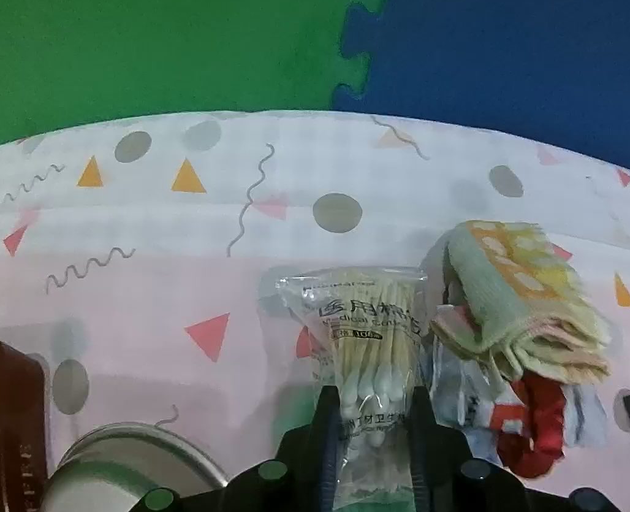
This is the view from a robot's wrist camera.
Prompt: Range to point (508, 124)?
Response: 11.6 inches

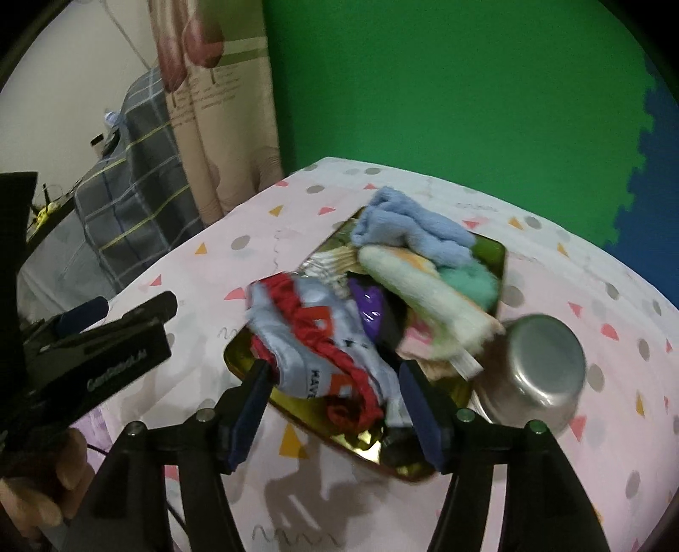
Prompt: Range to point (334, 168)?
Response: 19.9 inches

